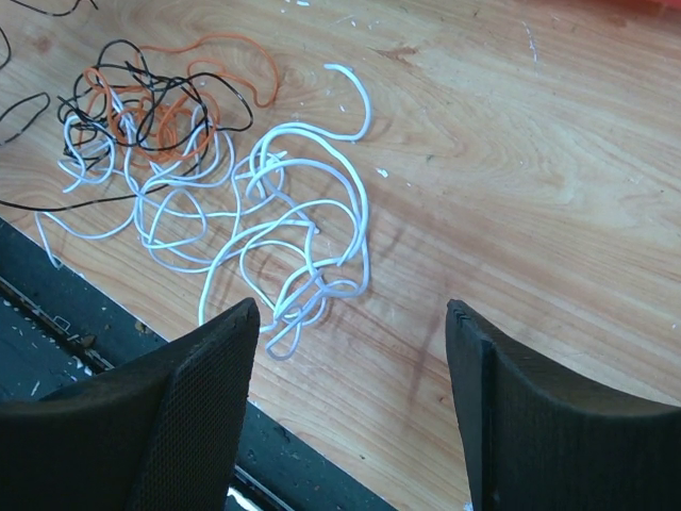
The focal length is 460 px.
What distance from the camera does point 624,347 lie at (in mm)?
191

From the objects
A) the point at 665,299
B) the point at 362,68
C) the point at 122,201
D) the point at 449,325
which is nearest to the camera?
the point at 449,325

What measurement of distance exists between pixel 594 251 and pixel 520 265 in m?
0.03

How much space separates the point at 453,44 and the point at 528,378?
0.707 ft

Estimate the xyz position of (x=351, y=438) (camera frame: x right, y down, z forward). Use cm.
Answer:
(0.6, 8.7, 21.9)

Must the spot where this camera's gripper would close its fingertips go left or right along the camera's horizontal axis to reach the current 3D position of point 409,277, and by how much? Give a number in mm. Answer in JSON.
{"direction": "right", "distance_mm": 30}

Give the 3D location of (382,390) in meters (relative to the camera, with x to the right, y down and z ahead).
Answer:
(0.020, 0.065, 0.219)

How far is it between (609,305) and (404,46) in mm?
172

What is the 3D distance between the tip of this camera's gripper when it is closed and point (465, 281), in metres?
0.09

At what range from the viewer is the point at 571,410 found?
2.34 inches

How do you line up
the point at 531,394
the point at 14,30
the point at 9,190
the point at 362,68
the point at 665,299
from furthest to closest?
the point at 14,30 > the point at 9,190 > the point at 362,68 > the point at 665,299 > the point at 531,394

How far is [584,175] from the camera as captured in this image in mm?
211

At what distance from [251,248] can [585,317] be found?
0.563 feet

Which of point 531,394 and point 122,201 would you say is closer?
point 531,394

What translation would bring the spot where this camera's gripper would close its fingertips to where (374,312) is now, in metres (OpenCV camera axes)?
(0.013, 0.010, 0.078)

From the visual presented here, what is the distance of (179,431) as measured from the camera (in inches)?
3.53

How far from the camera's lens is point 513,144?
22.4 cm

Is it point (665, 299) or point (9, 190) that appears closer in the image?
point (665, 299)

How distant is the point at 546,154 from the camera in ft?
0.71

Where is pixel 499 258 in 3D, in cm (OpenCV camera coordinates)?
(7.6, 0.1, 21.5)

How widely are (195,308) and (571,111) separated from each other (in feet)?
0.73

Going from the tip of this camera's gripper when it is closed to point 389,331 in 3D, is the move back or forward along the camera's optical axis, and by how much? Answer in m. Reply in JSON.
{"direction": "forward", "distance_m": 0.074}

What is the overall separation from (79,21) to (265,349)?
27.5 cm

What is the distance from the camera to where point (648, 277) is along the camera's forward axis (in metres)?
0.19

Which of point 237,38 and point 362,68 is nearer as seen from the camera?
point 362,68

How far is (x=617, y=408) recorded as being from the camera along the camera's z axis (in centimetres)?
6.1

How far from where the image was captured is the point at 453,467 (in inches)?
7.97
